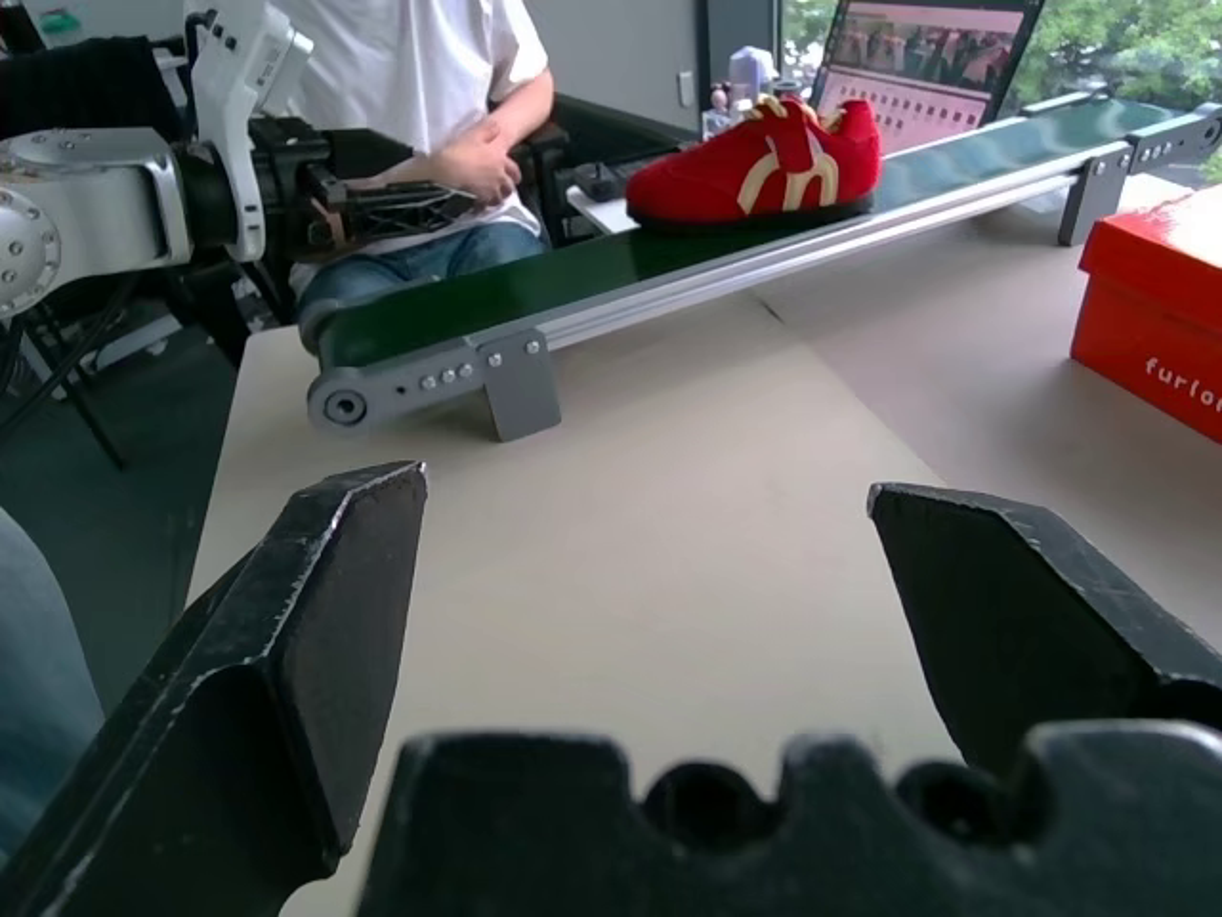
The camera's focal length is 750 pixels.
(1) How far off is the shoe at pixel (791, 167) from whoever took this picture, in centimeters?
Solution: approximately 36.5 centimetres
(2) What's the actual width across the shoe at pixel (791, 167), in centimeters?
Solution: approximately 5.4 centimetres
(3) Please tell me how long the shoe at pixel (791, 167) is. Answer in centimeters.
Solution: approximately 11.8 centimetres
